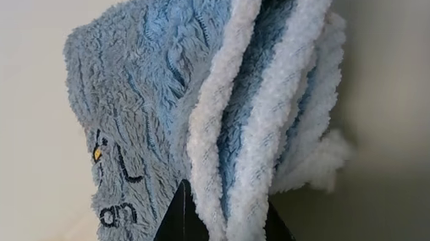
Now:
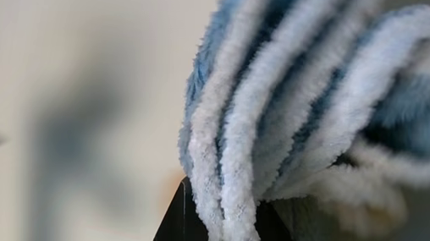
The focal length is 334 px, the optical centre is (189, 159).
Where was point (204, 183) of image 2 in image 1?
moved
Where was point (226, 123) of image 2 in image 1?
moved
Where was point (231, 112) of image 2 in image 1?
moved
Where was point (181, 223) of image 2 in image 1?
on the gripper
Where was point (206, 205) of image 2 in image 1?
moved
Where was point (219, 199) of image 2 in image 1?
moved
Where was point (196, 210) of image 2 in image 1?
on the gripper
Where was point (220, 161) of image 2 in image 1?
moved
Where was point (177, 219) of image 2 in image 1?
on the gripper
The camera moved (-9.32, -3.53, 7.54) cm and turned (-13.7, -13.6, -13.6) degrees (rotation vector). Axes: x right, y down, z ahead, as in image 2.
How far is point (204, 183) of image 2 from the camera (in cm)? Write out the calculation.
In image 1: it moved, so can't triangulate
Depth ≈ 8.6 cm
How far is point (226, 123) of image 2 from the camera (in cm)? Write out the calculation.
In image 1: it moved, so can't triangulate
Depth ≈ 8.6 cm
